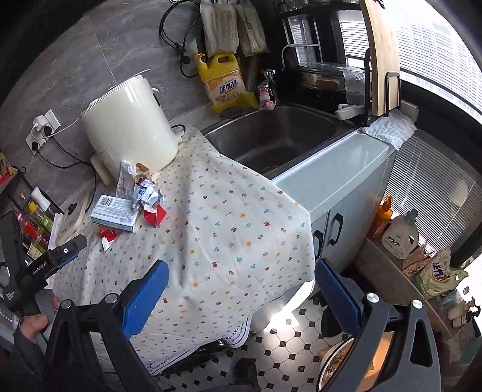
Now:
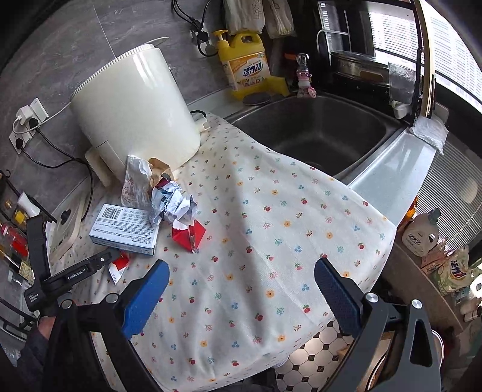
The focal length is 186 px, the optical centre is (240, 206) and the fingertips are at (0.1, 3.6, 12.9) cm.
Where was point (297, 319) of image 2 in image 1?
[206, 271]
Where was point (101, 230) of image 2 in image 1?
[99, 213]
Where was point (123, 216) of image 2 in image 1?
[114, 204]
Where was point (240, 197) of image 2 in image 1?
[189, 190]
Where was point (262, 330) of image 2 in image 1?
[183, 276]
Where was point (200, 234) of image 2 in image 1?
[162, 215]
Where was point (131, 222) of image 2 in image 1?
[119, 208]
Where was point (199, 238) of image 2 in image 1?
[161, 218]
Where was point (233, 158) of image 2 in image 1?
[193, 163]
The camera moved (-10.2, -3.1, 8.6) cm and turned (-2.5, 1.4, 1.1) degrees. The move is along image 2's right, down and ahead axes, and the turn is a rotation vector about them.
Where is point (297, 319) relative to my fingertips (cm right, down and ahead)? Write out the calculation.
Match in image 1: (206, 271)
Lens distortion: too large to triangulate
Depth ≈ 14.6 cm
Right of the camera ≈ 5.3 cm
Down from the camera ≈ 10.6 cm
From the fingertips = (right, down, depth) - fingertips = (5.3, 10.6, 14.6) - (0.1, 3.6, 12.9) = (5.2, 7.0, 1.7) cm
Is that point where the fingertips would close? no
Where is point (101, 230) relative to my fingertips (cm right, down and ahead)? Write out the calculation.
Match in image 1: (99, 213)
Lens distortion: too large to triangulate
Depth ≈ 21.1 cm
Right of the camera ≈ -20.1 cm
Down from the camera ≈ 3.5 cm
From the fingertips = (right, down, depth) - fingertips = (-20.1, 3.5, 21.1) - (0.1, 3.6, 12.9) = (-20.2, -0.1, 8.2) cm
Is that point where the fingertips would close? no
